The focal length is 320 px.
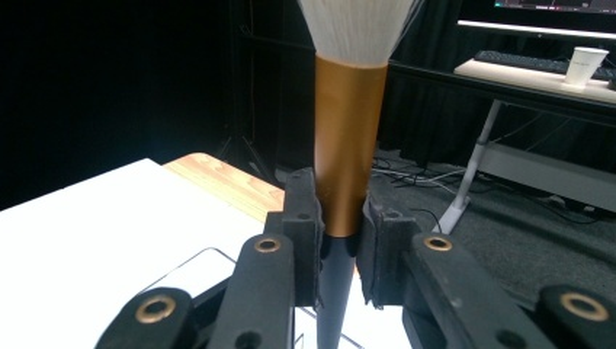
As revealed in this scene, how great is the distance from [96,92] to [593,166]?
6.978ft

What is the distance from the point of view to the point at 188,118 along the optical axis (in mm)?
1306

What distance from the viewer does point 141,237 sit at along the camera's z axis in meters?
0.367

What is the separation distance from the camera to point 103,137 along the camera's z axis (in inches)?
41.25

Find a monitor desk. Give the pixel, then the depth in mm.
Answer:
[538, 77], 974 mm

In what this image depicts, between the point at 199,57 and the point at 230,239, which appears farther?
the point at 199,57

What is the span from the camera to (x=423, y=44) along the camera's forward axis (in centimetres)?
174.9

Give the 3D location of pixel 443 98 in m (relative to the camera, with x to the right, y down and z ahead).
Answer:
(0.792, -0.441, 1.826)

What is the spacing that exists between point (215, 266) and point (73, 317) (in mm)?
167

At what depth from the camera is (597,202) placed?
1287mm

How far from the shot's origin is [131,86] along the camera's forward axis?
3.505 feet

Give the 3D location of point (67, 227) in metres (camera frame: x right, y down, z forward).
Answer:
(-0.284, 0.063, 0.370)

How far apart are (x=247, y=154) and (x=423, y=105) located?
108.9 centimetres

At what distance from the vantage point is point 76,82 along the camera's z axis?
929mm

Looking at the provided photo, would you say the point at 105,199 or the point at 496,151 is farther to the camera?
the point at 496,151

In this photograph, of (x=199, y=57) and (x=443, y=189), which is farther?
(x=443, y=189)

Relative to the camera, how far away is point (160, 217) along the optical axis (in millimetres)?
400

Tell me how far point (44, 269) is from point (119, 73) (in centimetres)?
89.6
